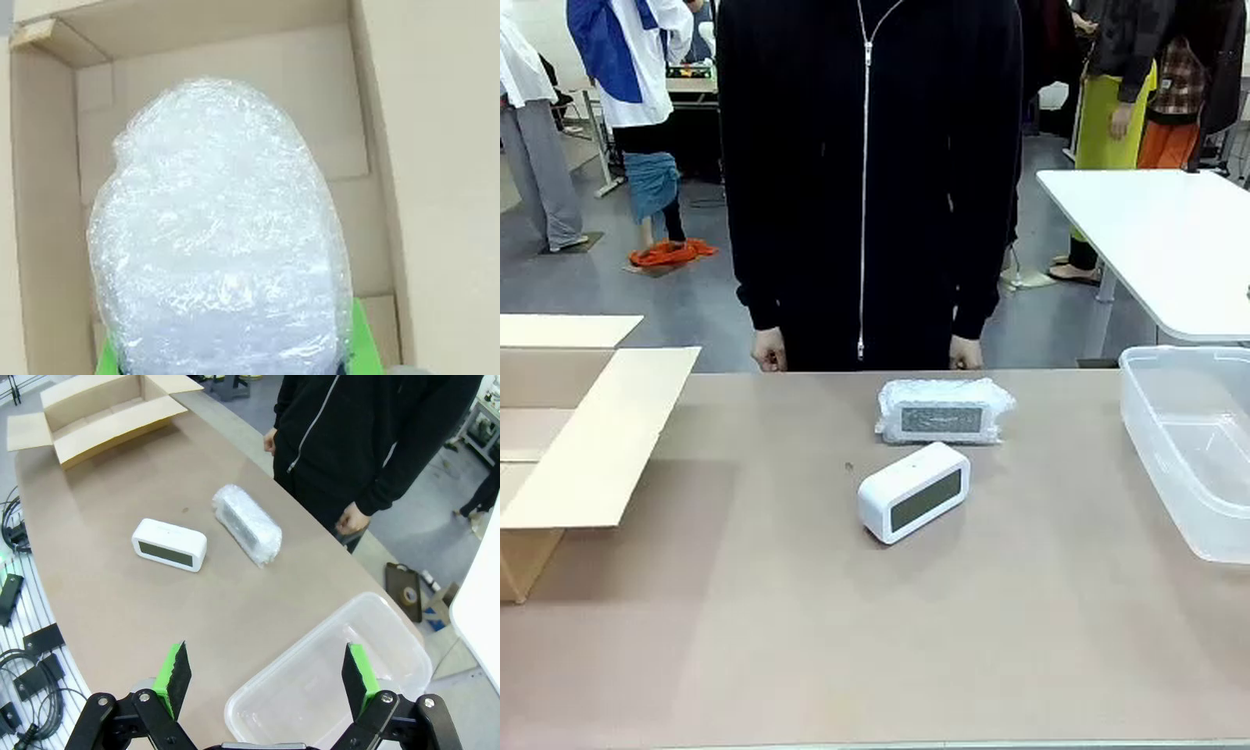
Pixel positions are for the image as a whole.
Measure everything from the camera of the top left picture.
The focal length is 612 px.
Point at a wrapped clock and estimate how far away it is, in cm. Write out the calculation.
Pixel: (225, 262)
Edge pixels: (110, 337), (351, 292)
Span in pixels = √((351 − 110)² + (337 − 292)²) = 245 px
Physical span ≈ 5.2 cm
Distance from the camera = focal length × physical span / span in pixels = 612 × 5.2 / 245 = 13.0 cm
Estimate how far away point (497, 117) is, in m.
0.333
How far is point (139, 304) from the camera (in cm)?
12.1
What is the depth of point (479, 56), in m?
0.340
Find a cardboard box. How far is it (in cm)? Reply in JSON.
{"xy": [44, 181], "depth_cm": 46.2}
